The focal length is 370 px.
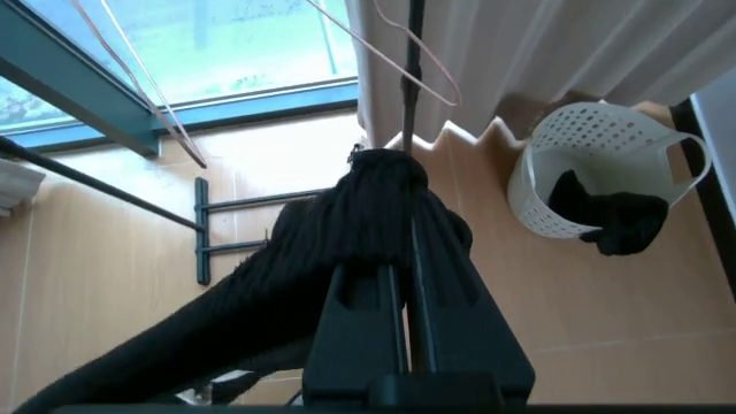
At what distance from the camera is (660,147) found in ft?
3.41

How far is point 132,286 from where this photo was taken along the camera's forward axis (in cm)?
129.9

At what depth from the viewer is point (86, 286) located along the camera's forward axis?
1.31 m

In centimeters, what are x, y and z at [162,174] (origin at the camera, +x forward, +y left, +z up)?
(138.7, 76.4, 12.4)

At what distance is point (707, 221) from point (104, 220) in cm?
209.5

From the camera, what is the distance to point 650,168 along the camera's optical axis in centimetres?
107.0

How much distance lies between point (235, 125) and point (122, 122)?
369mm

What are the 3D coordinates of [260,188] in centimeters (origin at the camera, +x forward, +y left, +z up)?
(133.8, 38.0, 6.9)

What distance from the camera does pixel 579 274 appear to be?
1210mm

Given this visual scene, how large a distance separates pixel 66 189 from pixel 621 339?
201.9 centimetres

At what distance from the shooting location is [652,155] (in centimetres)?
106.1

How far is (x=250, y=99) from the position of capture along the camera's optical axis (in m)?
1.39

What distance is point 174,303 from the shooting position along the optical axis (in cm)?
127.9

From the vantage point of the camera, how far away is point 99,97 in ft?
3.87

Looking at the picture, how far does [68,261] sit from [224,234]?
1.942 feet

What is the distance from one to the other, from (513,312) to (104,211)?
150.5 centimetres

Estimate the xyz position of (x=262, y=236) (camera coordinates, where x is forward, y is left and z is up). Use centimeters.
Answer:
(131.1, 36.4, -10.3)

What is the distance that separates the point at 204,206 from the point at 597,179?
4.475ft
